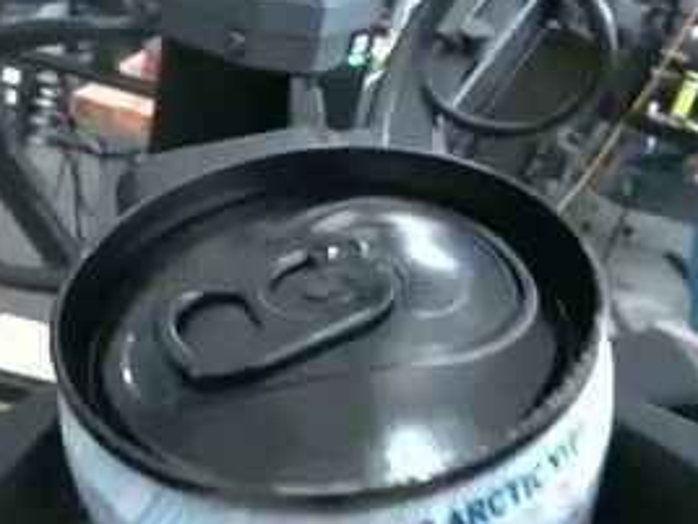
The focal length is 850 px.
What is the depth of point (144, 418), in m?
0.08
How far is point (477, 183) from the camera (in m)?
0.10
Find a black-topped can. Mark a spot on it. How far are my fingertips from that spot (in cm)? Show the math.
Where the fingertips would meet: at (344, 427), depth ≈ 10.9 cm
Black-topped can: at (332, 355), depth ≈ 8.2 cm
Forward = object depth − fingertip depth = 8.2 − 10.9 = -2.7 cm
Right of the fingertips ≈ -0.4 cm
Down from the fingertips ≈ -1.1 cm
Distance = √(forward² + right² + down²) = √((-2.7)² + (-0.4)² + (-1.1)²) = 2.9 cm
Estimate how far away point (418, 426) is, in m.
0.08
